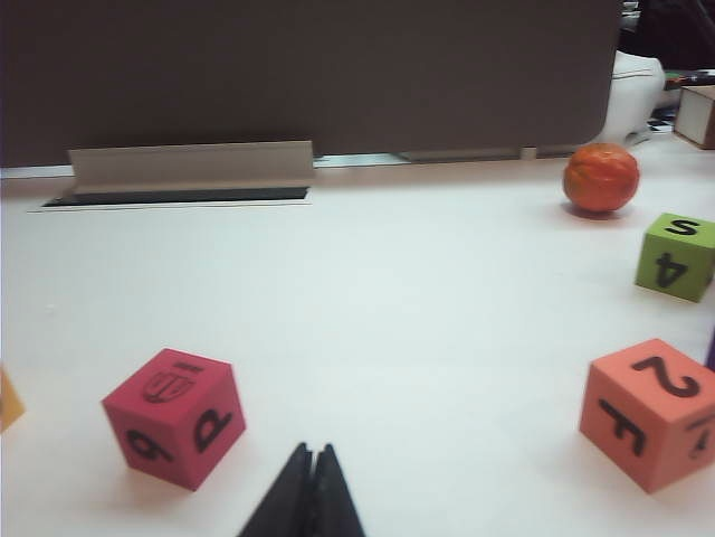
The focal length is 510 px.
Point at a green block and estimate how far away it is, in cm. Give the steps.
Pixel: (677, 255)
Edges: (670, 295), (686, 216)
Apparent size = sqrt((686 - 670)^2 + (295 - 216)^2) = 81 px
Actual size ≈ 6.9 cm
Depth = focal length * actual size / apparent size = 510 * 6.9 / 81 = 43.4 cm
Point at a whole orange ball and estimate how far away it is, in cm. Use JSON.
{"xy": [601, 179], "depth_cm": 53.6}
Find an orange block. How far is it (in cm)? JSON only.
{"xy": [652, 414], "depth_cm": 24.7}
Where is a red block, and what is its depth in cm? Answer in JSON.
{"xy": [177, 416], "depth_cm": 26.2}
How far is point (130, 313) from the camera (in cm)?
44.9
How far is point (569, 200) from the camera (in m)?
0.611
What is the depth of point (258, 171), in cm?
74.9
